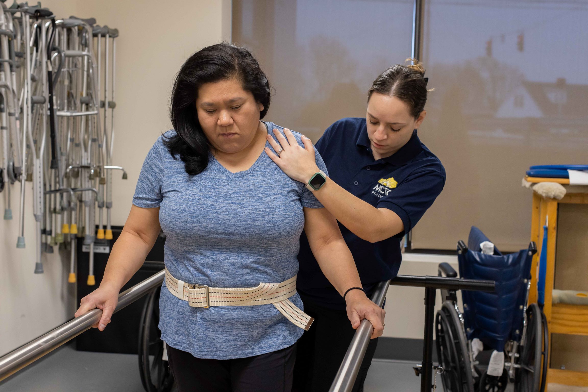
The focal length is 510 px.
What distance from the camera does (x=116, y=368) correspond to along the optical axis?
3062 mm

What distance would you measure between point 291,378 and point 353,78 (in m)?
2.42

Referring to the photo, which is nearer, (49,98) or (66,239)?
(49,98)

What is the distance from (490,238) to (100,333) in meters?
2.56

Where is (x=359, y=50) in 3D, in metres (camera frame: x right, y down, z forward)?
(0.41, -0.92, 3.24)

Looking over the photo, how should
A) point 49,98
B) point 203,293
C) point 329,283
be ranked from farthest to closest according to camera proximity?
point 49,98 > point 329,283 > point 203,293

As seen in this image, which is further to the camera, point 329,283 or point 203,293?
point 329,283

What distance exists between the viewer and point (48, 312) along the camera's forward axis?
3.07 m

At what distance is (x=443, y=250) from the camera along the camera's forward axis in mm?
3314

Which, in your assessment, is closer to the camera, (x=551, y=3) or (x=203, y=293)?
(x=203, y=293)

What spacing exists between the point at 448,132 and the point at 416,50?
546mm

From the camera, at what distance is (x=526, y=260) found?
2.41m

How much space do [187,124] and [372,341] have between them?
84cm

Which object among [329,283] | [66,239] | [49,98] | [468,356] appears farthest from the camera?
[66,239]

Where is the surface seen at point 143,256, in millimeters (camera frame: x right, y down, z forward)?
(-345, 138, 1173)

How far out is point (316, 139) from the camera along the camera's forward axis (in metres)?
3.40

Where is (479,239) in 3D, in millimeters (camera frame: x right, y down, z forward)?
(924, 217, 2559)

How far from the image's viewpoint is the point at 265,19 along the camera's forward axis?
3.26 meters

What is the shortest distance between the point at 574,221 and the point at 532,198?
0.25 m

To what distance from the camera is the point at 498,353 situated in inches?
95.1

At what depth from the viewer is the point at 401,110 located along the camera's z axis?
136cm

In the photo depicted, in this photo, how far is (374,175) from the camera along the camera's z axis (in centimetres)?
147

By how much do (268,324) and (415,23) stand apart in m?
2.60
